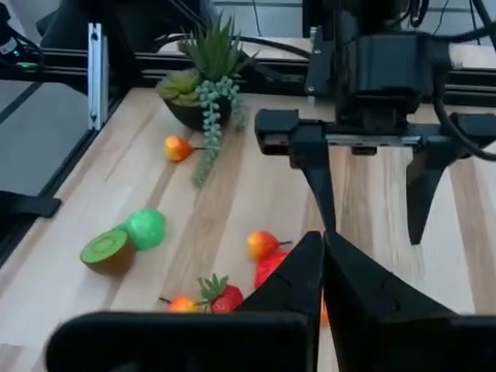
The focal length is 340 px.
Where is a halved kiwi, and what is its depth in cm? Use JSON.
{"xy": [107, 253], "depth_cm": 32.8}
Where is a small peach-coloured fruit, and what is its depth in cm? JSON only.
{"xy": [179, 149], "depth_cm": 44.3}
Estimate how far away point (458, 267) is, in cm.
34.6
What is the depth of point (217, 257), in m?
0.363
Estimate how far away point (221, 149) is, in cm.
46.7
